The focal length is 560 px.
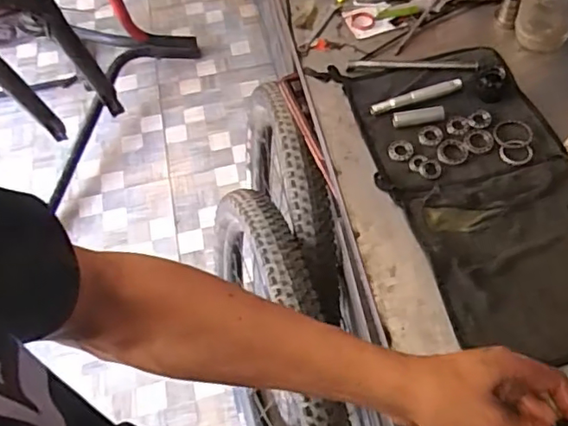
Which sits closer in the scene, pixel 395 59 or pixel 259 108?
pixel 395 59

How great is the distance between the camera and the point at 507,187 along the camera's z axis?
2.094ft

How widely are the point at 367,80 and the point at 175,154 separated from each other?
1107 mm

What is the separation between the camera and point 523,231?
612mm

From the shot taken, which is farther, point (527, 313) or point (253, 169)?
point (253, 169)

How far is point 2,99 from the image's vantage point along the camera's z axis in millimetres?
1900

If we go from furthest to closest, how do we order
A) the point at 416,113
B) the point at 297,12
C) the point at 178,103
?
the point at 178,103 > the point at 297,12 > the point at 416,113

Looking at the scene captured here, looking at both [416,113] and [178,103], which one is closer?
[416,113]

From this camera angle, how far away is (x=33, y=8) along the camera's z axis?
0.99m

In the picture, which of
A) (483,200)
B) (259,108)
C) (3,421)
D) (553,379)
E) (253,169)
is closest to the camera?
(3,421)

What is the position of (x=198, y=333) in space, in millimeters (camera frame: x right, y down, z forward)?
(-59, 85, 423)

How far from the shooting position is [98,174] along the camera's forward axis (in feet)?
5.74

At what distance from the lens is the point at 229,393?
1.40 m

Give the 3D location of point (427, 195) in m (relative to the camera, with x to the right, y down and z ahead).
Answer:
(0.168, -0.020, 0.641)

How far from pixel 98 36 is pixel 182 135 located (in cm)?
44.8

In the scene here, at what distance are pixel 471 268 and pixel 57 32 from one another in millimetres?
864

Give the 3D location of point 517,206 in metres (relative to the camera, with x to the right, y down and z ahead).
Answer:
(0.272, -0.007, 0.626)

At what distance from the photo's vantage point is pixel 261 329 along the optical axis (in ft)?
1.39

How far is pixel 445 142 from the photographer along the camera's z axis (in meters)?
0.68

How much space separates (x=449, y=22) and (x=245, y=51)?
1214mm

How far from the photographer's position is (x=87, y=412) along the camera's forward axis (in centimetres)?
34.1

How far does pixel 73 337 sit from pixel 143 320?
4.7 centimetres

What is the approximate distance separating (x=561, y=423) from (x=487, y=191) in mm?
298
